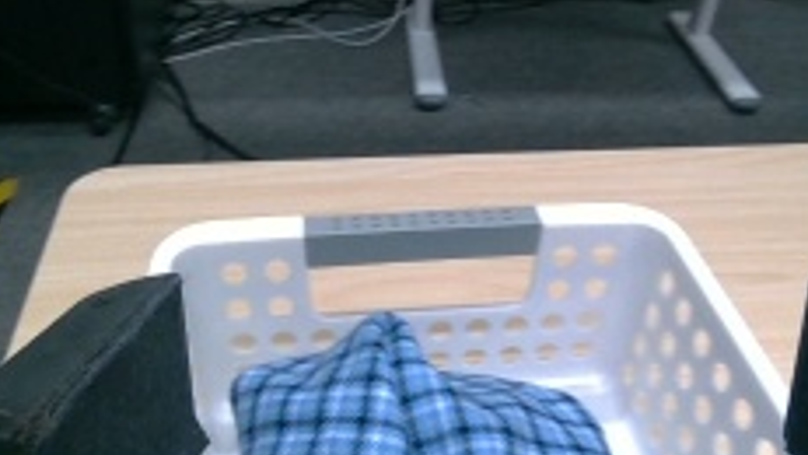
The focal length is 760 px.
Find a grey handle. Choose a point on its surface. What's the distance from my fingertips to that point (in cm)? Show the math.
Where the fingertips would meet: at (487, 330), depth ≈ 11.4 cm
Grey handle: at (424, 236), depth ≈ 25.2 cm
Ahead = object depth - fingertip depth = 25.2 - 11.4 = 13.8 cm
Right of the fingertips ≈ -0.9 cm
Down from the fingertips ≈ -2.2 cm
Distance = √(ahead² + right² + down²) = √(13.8² + (-0.9)² + (-2.2)²) = 14.0 cm
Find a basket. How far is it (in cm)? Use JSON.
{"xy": [627, 334], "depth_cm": 28.3}
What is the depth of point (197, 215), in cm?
37.2
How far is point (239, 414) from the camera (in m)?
0.186
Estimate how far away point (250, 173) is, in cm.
40.1
